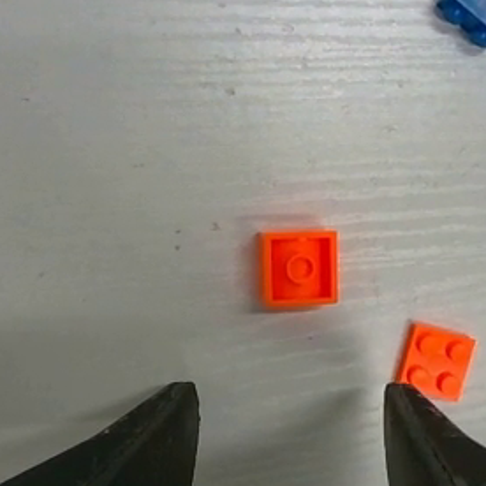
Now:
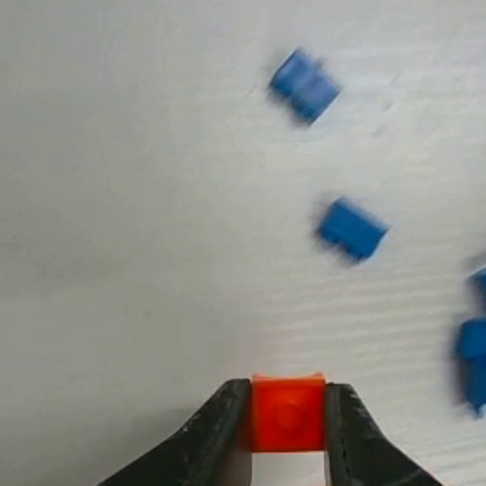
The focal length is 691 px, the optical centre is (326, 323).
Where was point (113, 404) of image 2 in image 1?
[183, 204]
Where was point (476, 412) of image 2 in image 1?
out of view
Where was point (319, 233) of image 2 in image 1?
[439, 8]
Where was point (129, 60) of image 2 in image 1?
out of view
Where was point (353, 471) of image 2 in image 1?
on the gripper
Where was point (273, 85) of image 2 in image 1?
out of view
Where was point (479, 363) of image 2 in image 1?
out of view
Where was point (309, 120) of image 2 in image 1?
out of view
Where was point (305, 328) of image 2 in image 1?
[414, 127]
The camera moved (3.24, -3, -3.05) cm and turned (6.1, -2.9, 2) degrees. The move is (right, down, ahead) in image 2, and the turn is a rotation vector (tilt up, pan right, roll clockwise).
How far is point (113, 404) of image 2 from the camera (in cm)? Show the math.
Same point in image 1: (183, 204)
Lens distortion: small
Corrected for the turn = (183, 204) rotated by (-6.1, 2.9, -2) degrees = (218, 284)
Shift in y = 284 - 404 = -120 px
Pixels from centre = 284 - 323 = -39 px
Depth = (focal length * move down - pixels from centre * move ahead) / shift = (691 * (-3) - (-39) * (-3.05)) / (-120) = (-2073 - 118.95) / (-120) = -2191.95 / (-120) = 18.3 cm
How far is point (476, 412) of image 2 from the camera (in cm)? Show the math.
Same point in image 1: out of view, so can't triangulate
Depth by eye ≈ 19.3 cm
